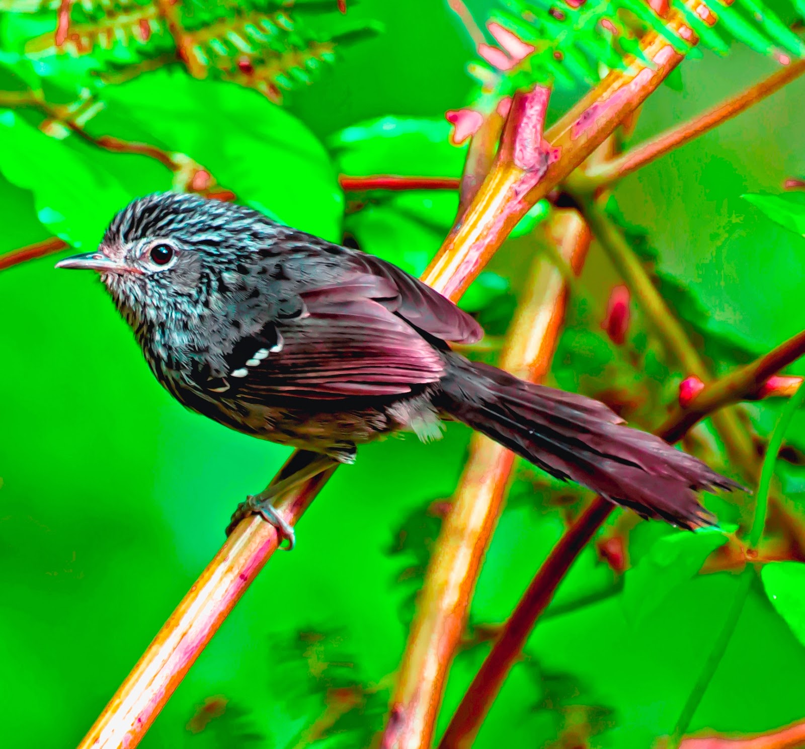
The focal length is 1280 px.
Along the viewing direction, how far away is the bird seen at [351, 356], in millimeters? It's 213 millimeters away.
